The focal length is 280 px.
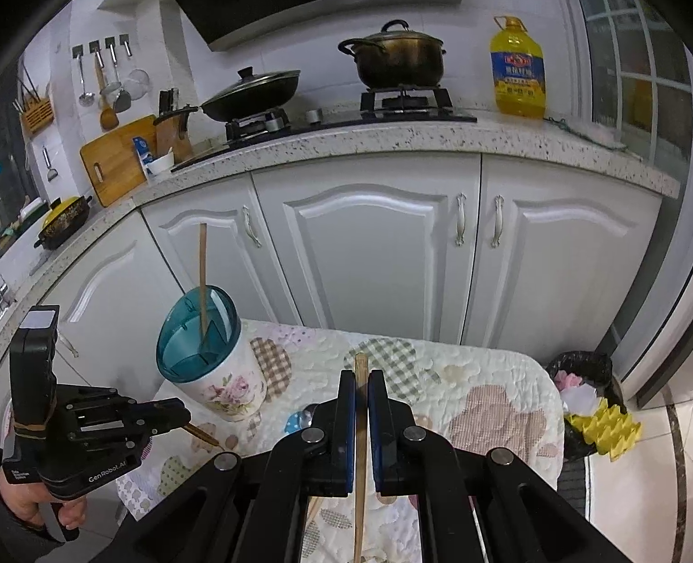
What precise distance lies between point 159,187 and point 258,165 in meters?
0.326

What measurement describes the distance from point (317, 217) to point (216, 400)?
407mm

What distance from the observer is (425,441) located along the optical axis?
0.232 feet

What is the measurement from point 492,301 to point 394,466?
0.610 meters

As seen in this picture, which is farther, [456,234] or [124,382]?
[124,382]

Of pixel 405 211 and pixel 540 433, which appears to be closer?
pixel 540 433

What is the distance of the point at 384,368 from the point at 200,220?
59.3 cm

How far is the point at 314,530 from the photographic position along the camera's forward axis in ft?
0.659

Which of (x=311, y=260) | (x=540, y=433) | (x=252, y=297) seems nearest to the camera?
(x=540, y=433)

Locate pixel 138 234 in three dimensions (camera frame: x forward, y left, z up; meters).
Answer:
(0.681, 0.639, 0.160)

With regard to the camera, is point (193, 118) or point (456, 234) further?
point (193, 118)

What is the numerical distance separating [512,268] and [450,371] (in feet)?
1.046

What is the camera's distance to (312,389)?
34.9 centimetres

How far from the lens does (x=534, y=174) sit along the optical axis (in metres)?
0.385

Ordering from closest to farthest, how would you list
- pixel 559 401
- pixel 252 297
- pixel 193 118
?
pixel 559 401 → pixel 252 297 → pixel 193 118

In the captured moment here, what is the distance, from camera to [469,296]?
59.6 cm

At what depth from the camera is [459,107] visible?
2.506 ft

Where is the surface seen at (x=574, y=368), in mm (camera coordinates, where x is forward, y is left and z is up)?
(532, -602, -212)

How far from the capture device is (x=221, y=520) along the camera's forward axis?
0.040 m

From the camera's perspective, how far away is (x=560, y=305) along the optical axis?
527mm

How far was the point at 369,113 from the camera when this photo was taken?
0.598 metres

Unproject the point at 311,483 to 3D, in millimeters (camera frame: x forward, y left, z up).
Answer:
(61, 10, -54)

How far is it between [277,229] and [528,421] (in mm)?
592
